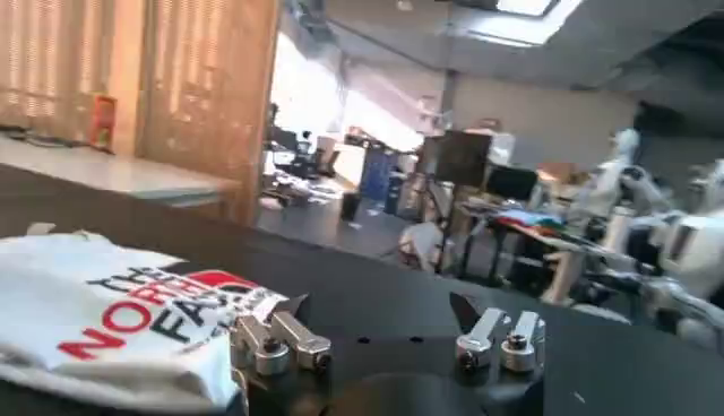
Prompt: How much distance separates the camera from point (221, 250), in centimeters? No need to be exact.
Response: 59 centimeters

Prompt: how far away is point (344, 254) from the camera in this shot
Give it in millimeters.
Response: 697 millimeters

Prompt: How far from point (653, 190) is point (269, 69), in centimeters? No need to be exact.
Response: 263 centimeters

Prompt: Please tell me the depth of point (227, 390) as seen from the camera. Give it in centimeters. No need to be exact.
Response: 27 centimeters

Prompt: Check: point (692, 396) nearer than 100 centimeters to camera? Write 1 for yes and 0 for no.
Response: 1

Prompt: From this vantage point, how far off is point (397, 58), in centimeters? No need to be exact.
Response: 699 centimeters

